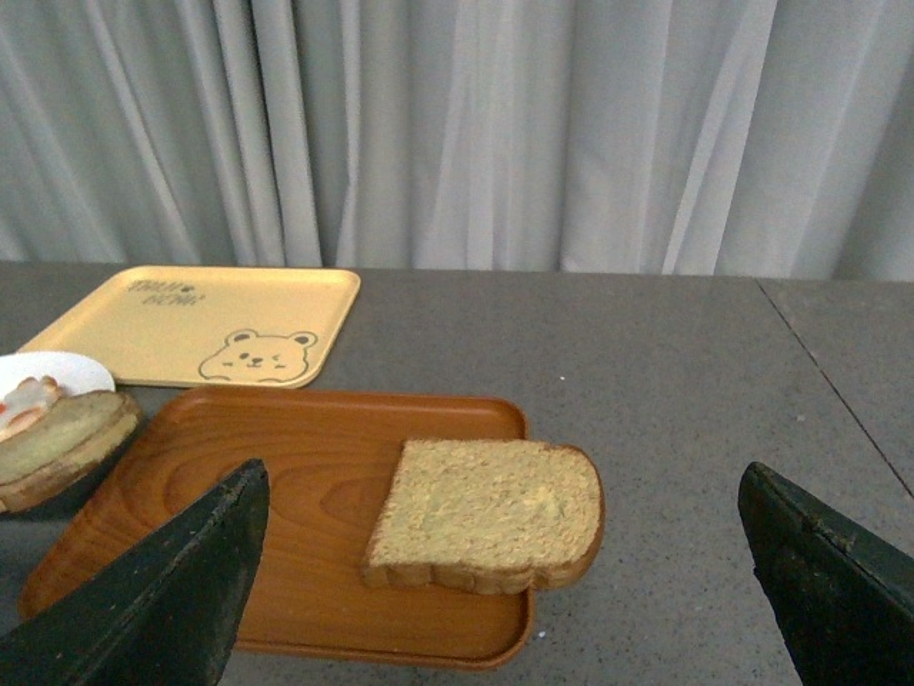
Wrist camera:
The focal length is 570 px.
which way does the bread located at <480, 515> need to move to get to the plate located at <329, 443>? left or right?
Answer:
left
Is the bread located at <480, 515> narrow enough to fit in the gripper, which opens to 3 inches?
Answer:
No.
